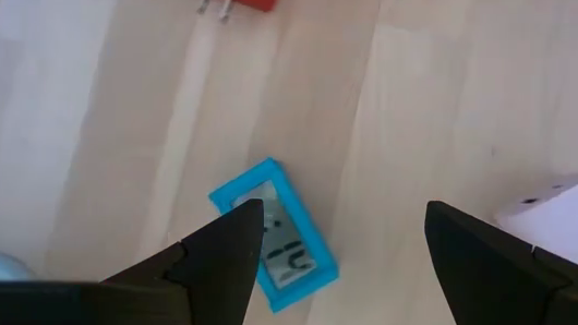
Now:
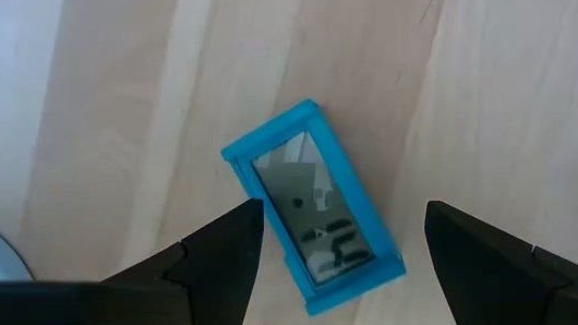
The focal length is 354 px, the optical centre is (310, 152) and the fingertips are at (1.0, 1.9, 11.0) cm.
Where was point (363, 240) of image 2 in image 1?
[310, 255]
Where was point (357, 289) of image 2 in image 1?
[306, 291]
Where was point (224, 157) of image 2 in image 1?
[210, 199]
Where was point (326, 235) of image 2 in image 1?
[284, 252]
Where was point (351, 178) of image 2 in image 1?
[301, 212]
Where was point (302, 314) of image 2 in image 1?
[268, 312]
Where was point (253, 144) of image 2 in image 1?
[231, 190]
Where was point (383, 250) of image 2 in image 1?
[324, 261]
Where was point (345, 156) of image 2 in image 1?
[296, 196]
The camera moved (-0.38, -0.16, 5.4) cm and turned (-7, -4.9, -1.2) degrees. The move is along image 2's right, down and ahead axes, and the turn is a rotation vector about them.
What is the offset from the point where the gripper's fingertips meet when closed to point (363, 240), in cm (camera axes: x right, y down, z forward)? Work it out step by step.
Same point in image 1: (310, 255)
Lens distortion: small
Corrected for the turn = (310, 255) rotated by (7, 4.9, 1.2) degrees = (338, 210)
Shift in y = 210 - 240 = -30 px
Pixels from centre = 210 - 152 = 58 px
Depth = (focal length * move down - pixels from centre * move ahead) / shift = (354 * (-0.16) - 58 * 5.4) / (-30) = (-56.64 - 313.2) / (-30) = -369.84 / (-30) = 12.3 cm
Right of the camera = (x - centre x) * depth / focal length = (363 - 310) * 12.3 / 354 = 1.8 cm
Down from the camera = (y - centre y) * depth / focal length = (240 - 152) * 12.3 / 354 = 3.1 cm
Offset = (right, down, depth) - fingertips = (1.8, 3.1, 12.3) - (1.0, 1.9, 11.0) = (0.8, 1.2, 1.3) cm
If I closed now, would that point be between the fingertips? maybe
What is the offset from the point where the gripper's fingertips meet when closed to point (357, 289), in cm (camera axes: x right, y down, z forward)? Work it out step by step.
Same point in image 1: (306, 291)
Lens distortion: small
Corrected for the turn = (306, 291) rotated by (7, 4.9, 1.2) degrees = (334, 244)
Shift in y = 244 - 289 = -45 px
Pixels from centre = 244 - 152 = 92 px
Depth = (focal length * move down - pixels from centre * move ahead) / shift = (354 * (-0.16) - 92 * 5.4) / (-45) = (-56.64 - 496.8) / (-45) = -553.44 / (-45) = 12.3 cm
Right of the camera = (x - centre x) * depth / focal length = (357 - 310) * 12.3 / 354 = 1.6 cm
Down from the camera = (y - centre y) * depth / focal length = (289 - 152) * 12.3 / 354 = 4.8 cm
Offset = (right, down, depth) - fingertips = (1.6, 4.8, 12.3) - (1.0, 1.9, 11.0) = (0.6, 2.9, 1.3) cm
If I closed now, would that point be between the fingertips? no
